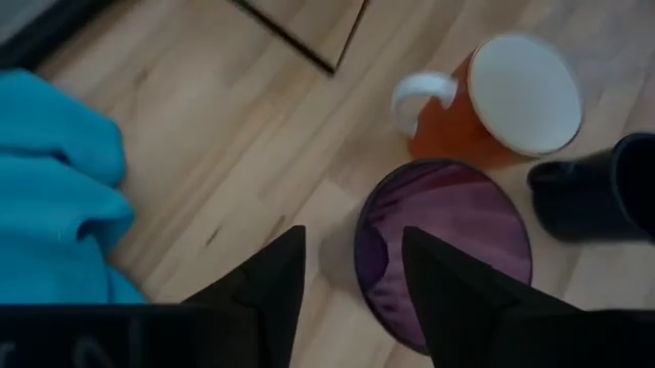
Prompt: Work out how much farther the point at (x=25, y=138) lies from the camera than the tumbler at (x=463, y=213) does. Report lengths in inches. Digits only.
Response: 2.4

Prompt: Check which of the point at (x=272, y=128) and the orange mug at (x=503, y=102) is farther from the camera.
Response: point at (x=272, y=128)

Prompt: Length of the straight line joining the point at (x=192, y=93) and the orange mug at (x=503, y=102) in inches? Digits only.
Response: 10.0

Prompt: Is the point at (x=317, y=181) nearer to the camera than the point at (x=520, y=260), or the other way round?
Response: point at (x=520, y=260)

Prompt: Guess how far the point at (x=222, y=240) is from the lens. Report lengths in inches. Digits only.
Response: 10.9

Prompt: If I'm looking through this camera, how far away is the point at (x=192, y=93) in inches? Digits only.
Response: 11.7

Prompt: please estimate depth for the point at (x=134, y=47)
Report lengths in inches. Digits only.
Response: 11.6

